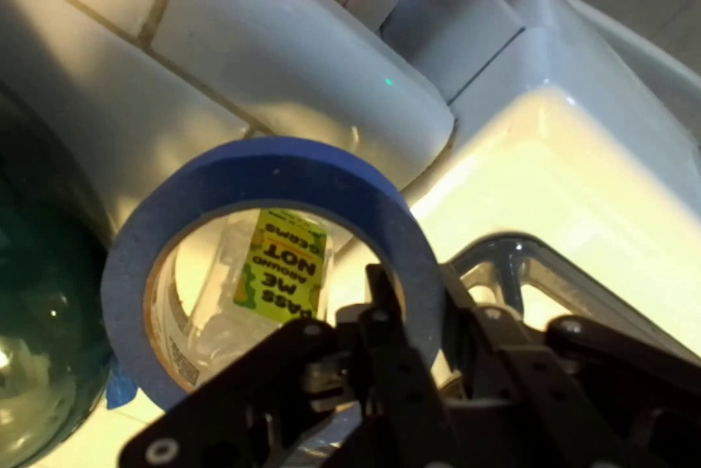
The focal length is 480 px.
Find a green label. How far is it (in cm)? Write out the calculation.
Position in the image: (284, 266)
Edges: (246, 255), (322, 279)
Span in pixels = sqrt((322 - 246)^2 + (279 - 255)^2) = 80 px
Real span ≈ 2.9 cm
Depth = focal length * real span / span in pixels = 480 * 2.9 / 80 = 17.4 cm
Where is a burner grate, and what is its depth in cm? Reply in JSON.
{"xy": [510, 260], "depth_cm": 20.0}
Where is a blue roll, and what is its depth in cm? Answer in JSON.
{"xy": [128, 285], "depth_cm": 13.9}
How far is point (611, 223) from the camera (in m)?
0.190
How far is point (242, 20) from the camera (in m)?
0.143
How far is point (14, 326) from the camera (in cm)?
14.6
